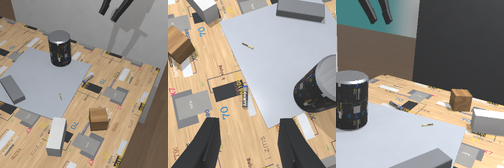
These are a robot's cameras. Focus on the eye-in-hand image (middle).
Ignoring sideways offset, the block at (203, 6) is ahead of the fingertips along the gripper's pointing direction by 28.7 centimetres.
Horizontally, the can at (330, 84) is offset from the gripper to the right.
Aiming the end effector at the cube at (175, 44) requires, in the camera image, a move up.
Lining up the fingers on the bolt at (247, 45) means moving them 0.6 centimetres to the left and 1.2 centimetres up.
Seen from the hand camera, aiming at the block at (203, 6) calls for a shift up.
The remaining forward travel before the fingers are even with the cube at (175, 44) is 22.2 centimetres.
